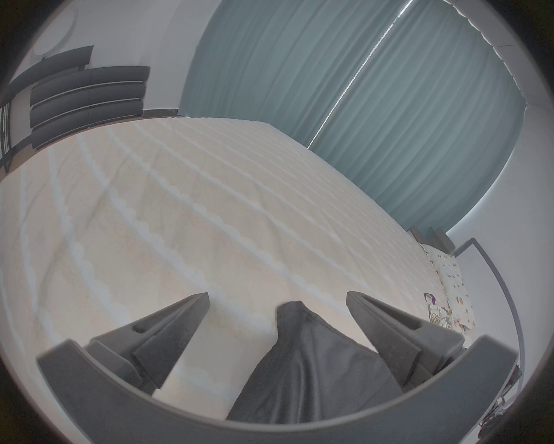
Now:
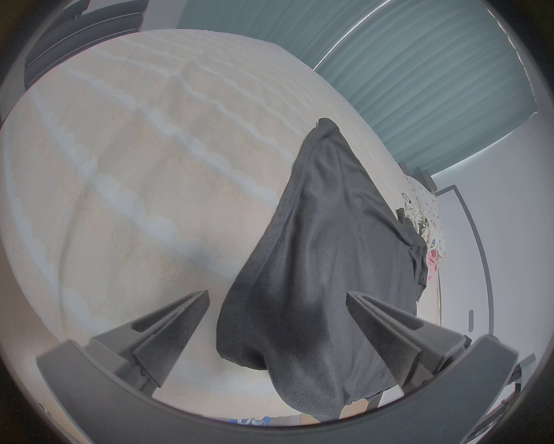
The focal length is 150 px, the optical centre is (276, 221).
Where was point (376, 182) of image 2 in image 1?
hidden
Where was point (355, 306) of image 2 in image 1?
on the gripper
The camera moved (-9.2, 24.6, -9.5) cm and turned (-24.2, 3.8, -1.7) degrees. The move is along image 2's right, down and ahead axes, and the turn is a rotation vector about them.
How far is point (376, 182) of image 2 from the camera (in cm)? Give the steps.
In image 1: hidden, so can't triangulate
Depth ≈ 37.7 cm
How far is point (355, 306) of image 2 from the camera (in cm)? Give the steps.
In image 1: it moves with the camera, so can't triangulate
Depth ≈ 7.6 cm
